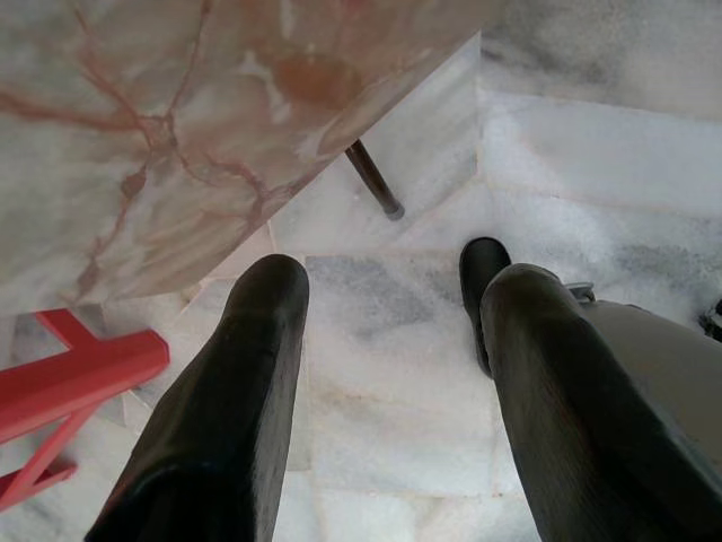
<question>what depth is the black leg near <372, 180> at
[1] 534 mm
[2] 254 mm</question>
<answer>1</answer>
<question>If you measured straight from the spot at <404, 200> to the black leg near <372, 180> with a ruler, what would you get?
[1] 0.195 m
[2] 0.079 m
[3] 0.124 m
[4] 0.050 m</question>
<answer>3</answer>
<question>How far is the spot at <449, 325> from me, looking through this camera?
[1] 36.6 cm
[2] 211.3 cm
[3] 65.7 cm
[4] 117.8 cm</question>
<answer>3</answer>
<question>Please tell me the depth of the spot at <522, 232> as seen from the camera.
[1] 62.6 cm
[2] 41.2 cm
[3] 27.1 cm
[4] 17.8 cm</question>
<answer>1</answer>
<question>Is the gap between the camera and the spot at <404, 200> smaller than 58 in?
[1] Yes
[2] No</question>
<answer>1</answer>
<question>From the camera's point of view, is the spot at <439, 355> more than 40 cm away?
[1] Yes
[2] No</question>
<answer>1</answer>
